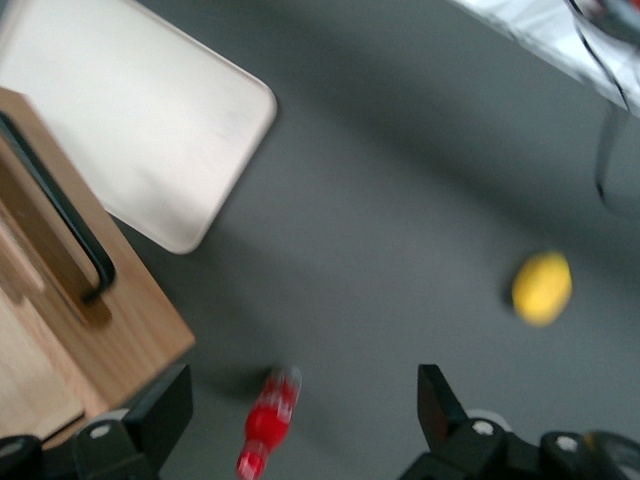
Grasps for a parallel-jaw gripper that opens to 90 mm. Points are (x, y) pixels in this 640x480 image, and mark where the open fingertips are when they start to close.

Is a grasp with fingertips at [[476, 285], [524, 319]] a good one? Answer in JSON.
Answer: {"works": false, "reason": "slips"}

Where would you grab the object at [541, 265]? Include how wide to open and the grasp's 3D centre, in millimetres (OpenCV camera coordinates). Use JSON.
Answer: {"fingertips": [[505, 275], [545, 320]], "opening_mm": 85, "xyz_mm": [275, 79, 523]}

